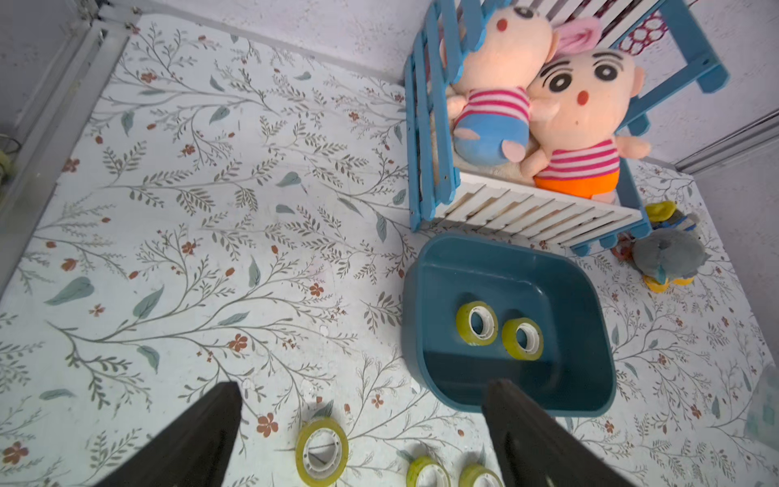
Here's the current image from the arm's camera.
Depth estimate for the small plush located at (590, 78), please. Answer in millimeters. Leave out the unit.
305

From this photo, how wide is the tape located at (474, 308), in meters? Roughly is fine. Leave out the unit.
0.05

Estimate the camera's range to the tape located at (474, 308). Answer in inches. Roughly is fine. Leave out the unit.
13

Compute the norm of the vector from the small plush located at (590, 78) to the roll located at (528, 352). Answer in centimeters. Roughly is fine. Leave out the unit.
31

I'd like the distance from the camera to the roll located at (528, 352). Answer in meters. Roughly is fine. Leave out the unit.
0.34

